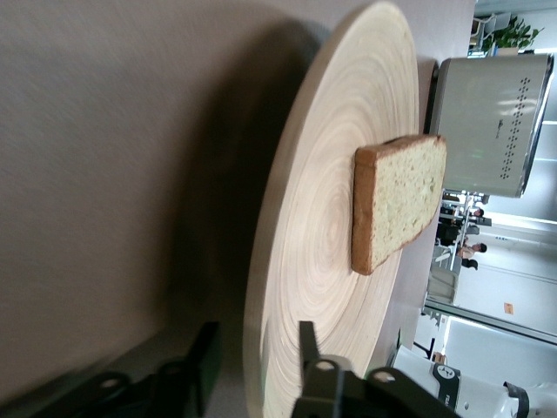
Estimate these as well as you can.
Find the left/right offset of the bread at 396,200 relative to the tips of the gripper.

10.9 cm to the right to line up with the bread at 396,200.

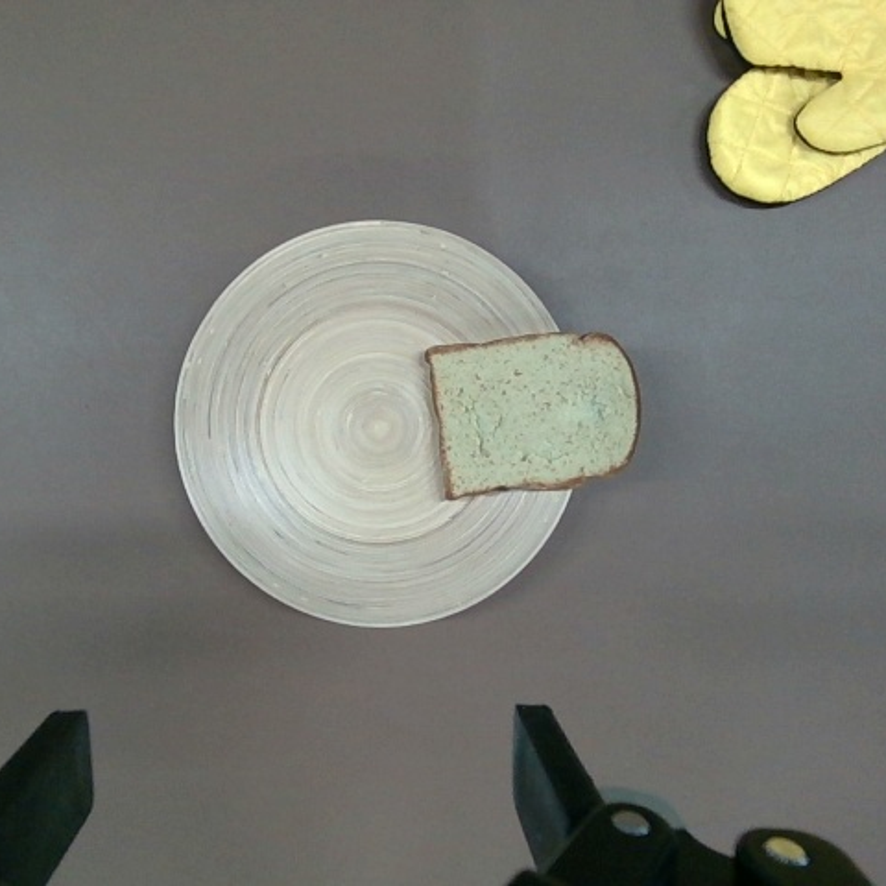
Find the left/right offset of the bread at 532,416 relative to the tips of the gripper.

13.8 cm to the right to line up with the bread at 532,416.

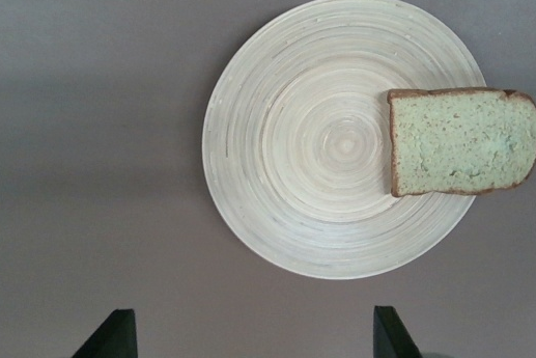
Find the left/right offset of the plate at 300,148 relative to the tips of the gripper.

2.9 cm to the right to line up with the plate at 300,148.

